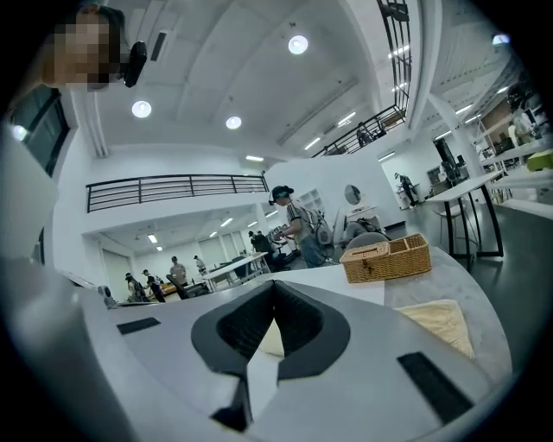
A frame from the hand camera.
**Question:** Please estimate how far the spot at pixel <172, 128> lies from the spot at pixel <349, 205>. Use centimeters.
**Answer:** My estimate is 640.9 cm.

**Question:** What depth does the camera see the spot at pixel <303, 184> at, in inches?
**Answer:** 168.1 in.

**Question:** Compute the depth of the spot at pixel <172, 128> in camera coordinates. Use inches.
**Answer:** About 130.2 in.

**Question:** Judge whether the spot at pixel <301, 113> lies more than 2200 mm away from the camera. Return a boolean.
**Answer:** True

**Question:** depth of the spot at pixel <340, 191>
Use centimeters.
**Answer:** Somewhere near 353.2 cm.

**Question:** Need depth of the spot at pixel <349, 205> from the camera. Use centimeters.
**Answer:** That's 341.7 cm.

